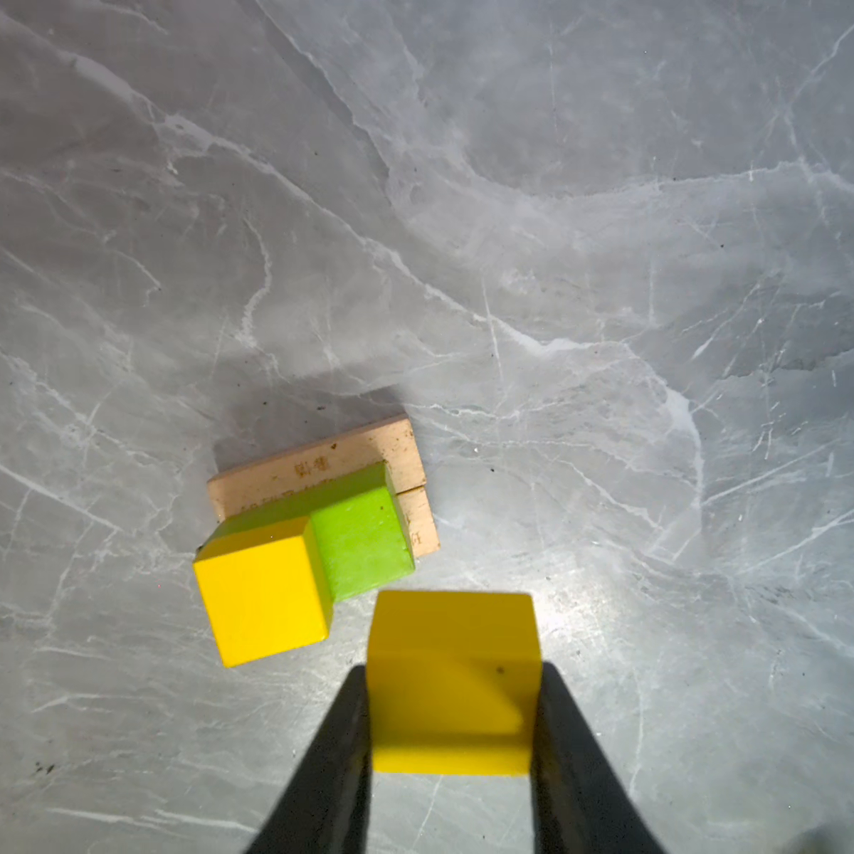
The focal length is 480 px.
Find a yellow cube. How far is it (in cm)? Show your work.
Pixel: (452, 660)
Opposite edges: (367, 681), (540, 685)
Apparent span = sqrt((540 - 367)**2 + (685 - 681)**2) = 173 px
Physical span ~ 2.9 cm
Depth = focal length * physical span / apparent span = 480 * 2.9 / 173 = 8.0 cm
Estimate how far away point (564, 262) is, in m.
0.190
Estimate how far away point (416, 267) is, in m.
0.182
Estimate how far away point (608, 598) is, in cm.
21.6
